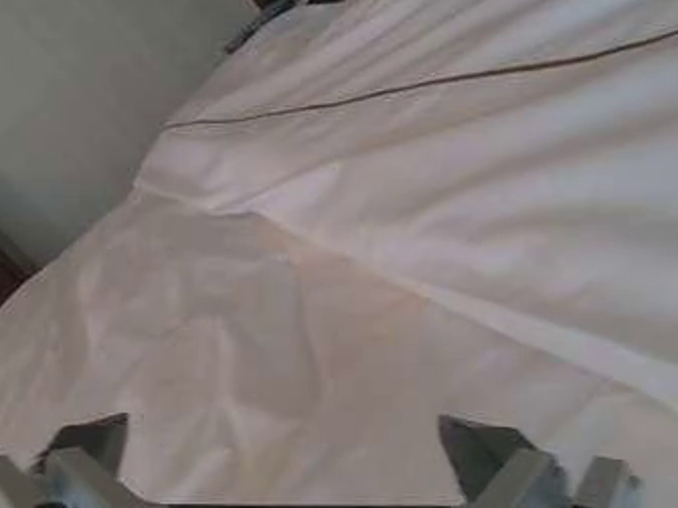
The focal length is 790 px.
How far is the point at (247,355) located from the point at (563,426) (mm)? 330
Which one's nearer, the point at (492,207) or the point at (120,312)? point at (492,207)
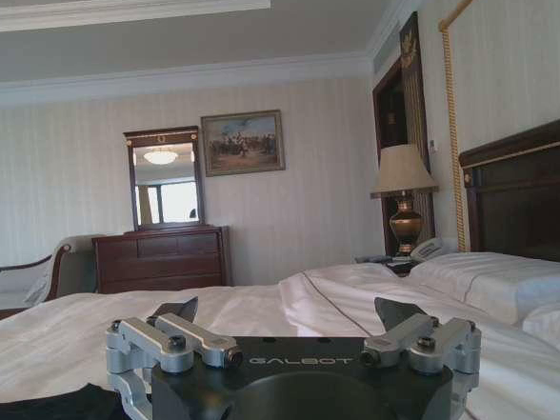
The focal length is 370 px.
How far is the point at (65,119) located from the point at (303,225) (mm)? 2590
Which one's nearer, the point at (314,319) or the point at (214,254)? point at (314,319)
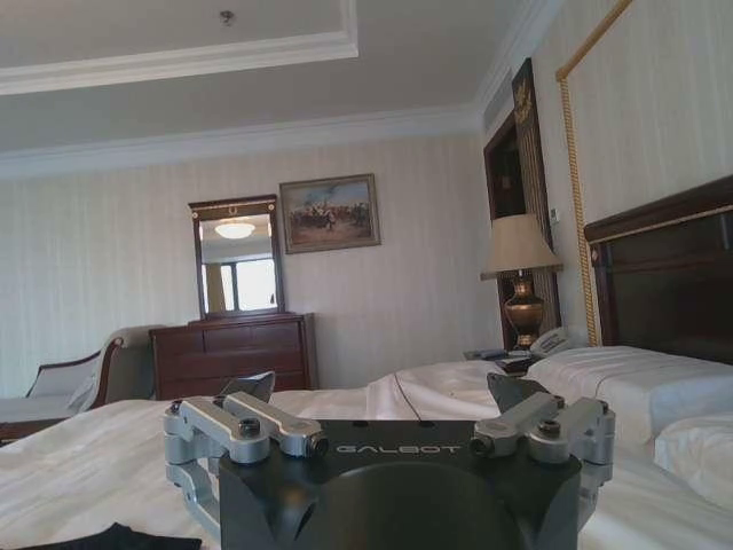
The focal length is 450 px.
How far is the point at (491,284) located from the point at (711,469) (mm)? 2990
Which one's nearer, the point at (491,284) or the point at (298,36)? point at (298,36)
